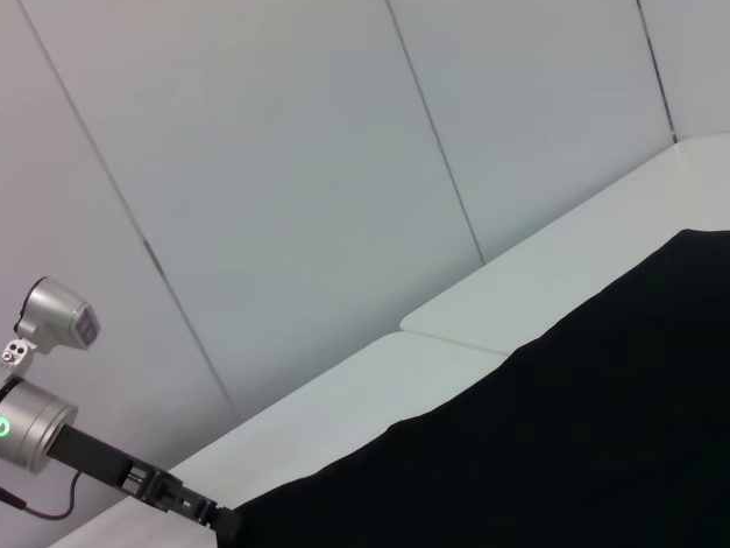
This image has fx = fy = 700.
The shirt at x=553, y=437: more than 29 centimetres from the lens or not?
Yes

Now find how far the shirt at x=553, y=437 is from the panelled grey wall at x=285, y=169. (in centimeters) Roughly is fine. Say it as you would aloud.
Forty-six centimetres

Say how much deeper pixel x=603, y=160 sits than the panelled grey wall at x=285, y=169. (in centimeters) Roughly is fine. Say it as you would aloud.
Twenty centimetres

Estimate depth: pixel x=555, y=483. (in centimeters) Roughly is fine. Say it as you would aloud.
Forty-six centimetres

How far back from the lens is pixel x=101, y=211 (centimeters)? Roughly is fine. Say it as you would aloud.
Seventy-five centimetres

